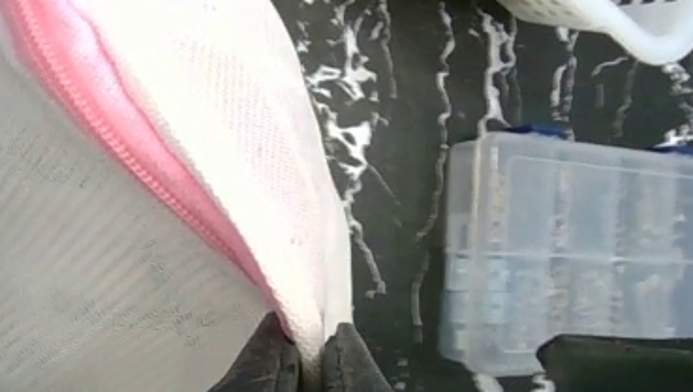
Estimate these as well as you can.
Query: In this picture, how far from the camera is the spot at pixel (616,383)?
A) 0.285 m
B) 0.429 m
Result: A
Query: Depth order question: does the spot at pixel (87,209) come after the spot at pixel (581,280) going away from the camera?
A) Yes
B) No
Result: B
Query: Could you tell me how far apart the spot at pixel (87,209) and the spot at pixel (46,299) really are?
Result: 0.019 m.
Query: In this picture, how far from the camera is the spot at pixel (530,254)?
A) 0.464 m
B) 0.269 m
C) 0.799 m
D) 1.376 m
Result: A
Query: Camera-wise, the spot at pixel (209,74) or the spot at pixel (46,299), which is closer?
A) the spot at pixel (46,299)
B) the spot at pixel (209,74)
Result: B
Query: Not the pixel distance, the real one: how far is the spot at pixel (530,254) from the spot at pixel (209,74)?
A) 0.360 m
B) 0.588 m
C) 1.570 m
D) 0.961 m
Result: A
